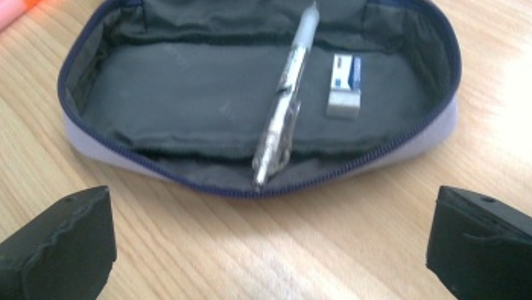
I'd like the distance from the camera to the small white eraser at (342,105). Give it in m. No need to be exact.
roughly 0.18 m
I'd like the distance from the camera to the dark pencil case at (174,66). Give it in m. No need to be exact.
roughly 0.21 m
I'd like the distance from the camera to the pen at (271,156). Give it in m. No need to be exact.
roughly 0.16 m
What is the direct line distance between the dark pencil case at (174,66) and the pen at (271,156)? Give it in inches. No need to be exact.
roughly 4 in
